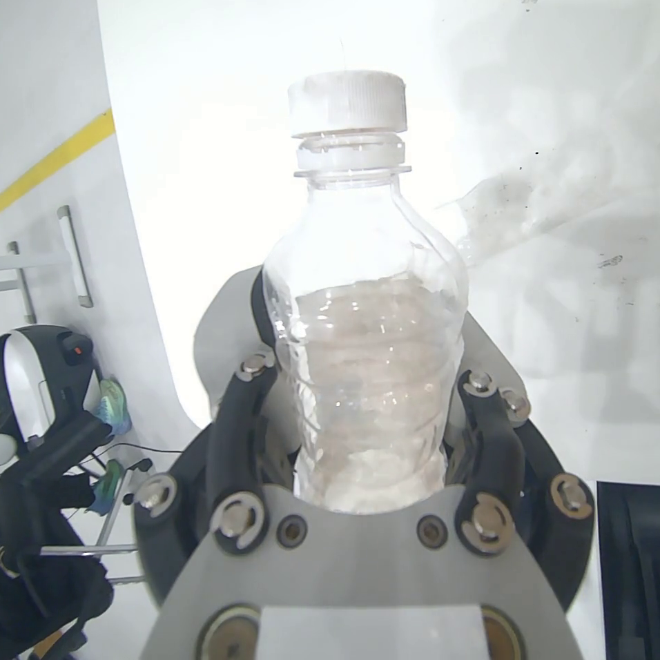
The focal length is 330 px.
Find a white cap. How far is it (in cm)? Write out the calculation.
Position in the image: (346, 99)
Edge pixels: (289, 105), (404, 99)
Span in the image = √((404 − 289)² + (105 − 99)²) = 115 px
True span ≈ 3.0 cm
Depth = focal length × true span / span in the image = 330 × 3.0 / 115 = 8.6 cm
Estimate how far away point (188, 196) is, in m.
0.314
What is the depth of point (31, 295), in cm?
176.5
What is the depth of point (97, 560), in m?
1.154
